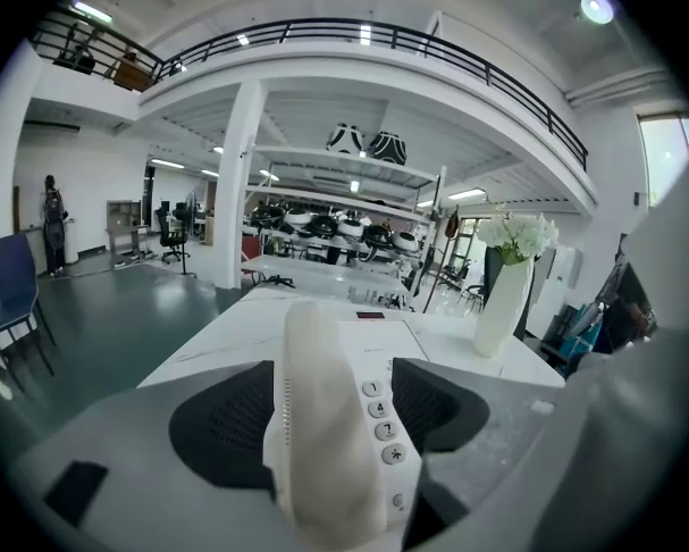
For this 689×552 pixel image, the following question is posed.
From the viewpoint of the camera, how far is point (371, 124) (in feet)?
6.908

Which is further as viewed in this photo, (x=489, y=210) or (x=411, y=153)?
(x=489, y=210)

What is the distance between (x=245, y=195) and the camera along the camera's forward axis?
1.561 meters

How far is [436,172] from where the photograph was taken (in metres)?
3.167

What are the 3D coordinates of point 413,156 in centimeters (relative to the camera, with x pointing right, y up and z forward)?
(134.7, 229.2, 277.2)

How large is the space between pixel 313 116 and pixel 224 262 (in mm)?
2572

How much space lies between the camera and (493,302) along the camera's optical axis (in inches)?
10.37

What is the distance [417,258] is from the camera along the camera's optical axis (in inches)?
65.08

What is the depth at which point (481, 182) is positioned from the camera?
2.772 metres

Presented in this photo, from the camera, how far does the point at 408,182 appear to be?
5.792 feet

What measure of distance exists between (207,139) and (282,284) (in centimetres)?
400.5

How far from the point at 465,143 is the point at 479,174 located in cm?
76.5

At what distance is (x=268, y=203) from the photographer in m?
2.040

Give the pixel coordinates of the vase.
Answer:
[500, 306]

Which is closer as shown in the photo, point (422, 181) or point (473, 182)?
point (422, 181)

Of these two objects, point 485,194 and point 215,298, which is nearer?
point 215,298

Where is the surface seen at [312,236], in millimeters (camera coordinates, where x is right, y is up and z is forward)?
(-308, 383, 1622)

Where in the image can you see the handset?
(321, 425)

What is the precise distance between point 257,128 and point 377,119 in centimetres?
168.6
